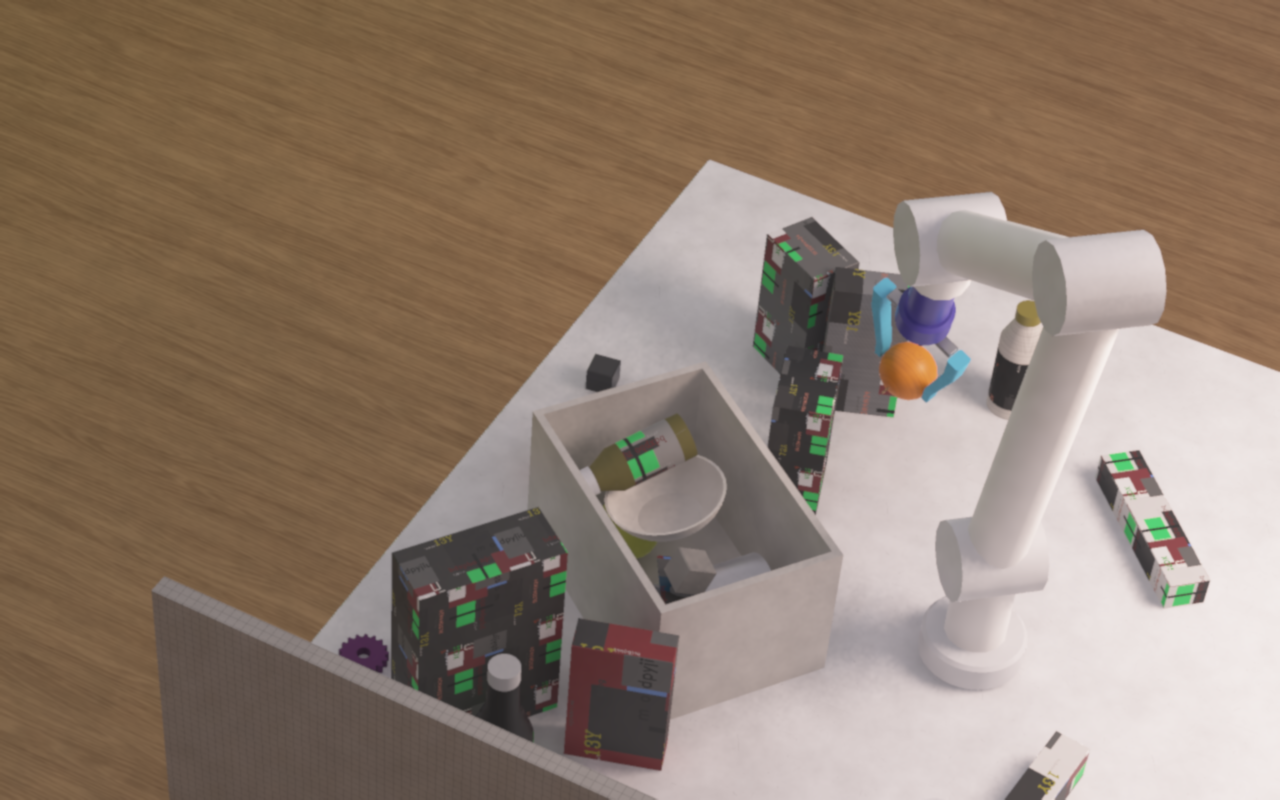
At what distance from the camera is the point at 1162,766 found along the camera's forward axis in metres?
2.754

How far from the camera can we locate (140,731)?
3648 mm

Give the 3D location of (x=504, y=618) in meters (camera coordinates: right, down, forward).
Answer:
(-0.129, 0.208, 2.622)

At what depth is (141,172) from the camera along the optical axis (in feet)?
14.700

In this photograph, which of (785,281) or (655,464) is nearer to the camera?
(655,464)

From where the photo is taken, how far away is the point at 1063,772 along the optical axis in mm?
2684

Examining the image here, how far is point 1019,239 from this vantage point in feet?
8.156

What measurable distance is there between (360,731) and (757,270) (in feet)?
3.366

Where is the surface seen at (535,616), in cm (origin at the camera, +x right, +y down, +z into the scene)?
(-10.0, 20.8, 264.2)

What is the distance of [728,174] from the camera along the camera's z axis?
338.8 cm

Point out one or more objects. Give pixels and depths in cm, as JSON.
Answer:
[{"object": "box", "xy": [620, 694], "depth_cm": 263.9}, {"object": "bowl", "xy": [670, 501], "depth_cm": 284.7}]

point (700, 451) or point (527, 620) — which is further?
point (700, 451)

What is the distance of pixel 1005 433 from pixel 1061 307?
246 millimetres

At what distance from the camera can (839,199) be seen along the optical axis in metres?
4.546

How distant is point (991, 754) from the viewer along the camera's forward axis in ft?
9.024

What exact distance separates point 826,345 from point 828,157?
163.9 centimetres

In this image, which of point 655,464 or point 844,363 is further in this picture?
point 844,363

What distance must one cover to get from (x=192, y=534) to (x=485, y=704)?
147.4cm
